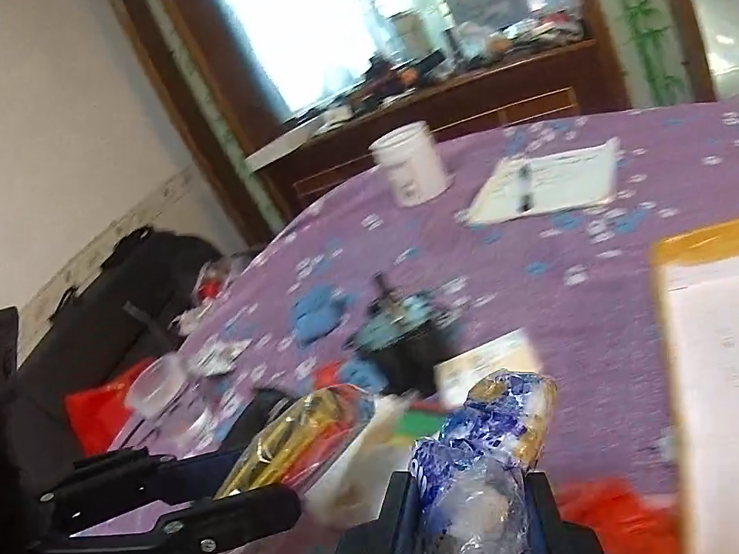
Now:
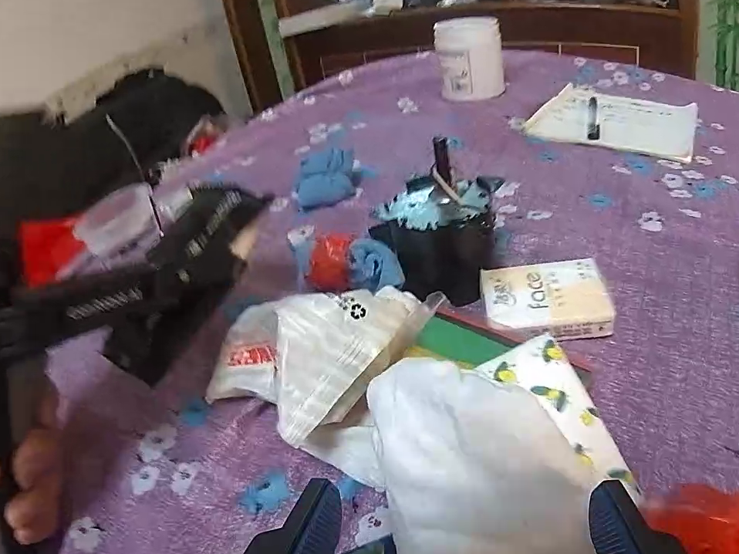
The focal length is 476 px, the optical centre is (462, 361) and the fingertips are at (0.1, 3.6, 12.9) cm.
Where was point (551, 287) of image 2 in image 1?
[489, 363]
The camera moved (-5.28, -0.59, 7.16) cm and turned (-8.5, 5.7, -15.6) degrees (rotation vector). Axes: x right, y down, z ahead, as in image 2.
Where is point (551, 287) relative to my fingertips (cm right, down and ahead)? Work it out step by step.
In image 1: (489, 363)
Lens distortion: small
Without the rotation = (489, 363) rotated by (8.5, -5.7, 15.6) degrees = (450, 294)
Disparity in x = 450 - 551 = -101 px
Pixels from centre = 450 - 462 = -12 px
Depth = (focal length * move right - pixels from centre * move ahead) / disparity = (476 * (-5.28) - (-12) * 7.16) / (-101) = (-2513.28 - (-85.92)) / (-101) = -2427.36 / (-101) = 24.0 cm
Right of the camera = (x - centre x) * depth / focal length = (551 - 462) * 24.0 / 476 = 4.5 cm
Down from the camera = (y - centre y) * depth / focal length = (287 - 361) * 24.0 / 476 = -3.7 cm
Offset = (right, down, depth) - fingertips = (4.5, -3.7, 24.0) - (0.1, 3.6, 12.9) = (4.4, -7.3, 11.1) cm
Between the fingers? no
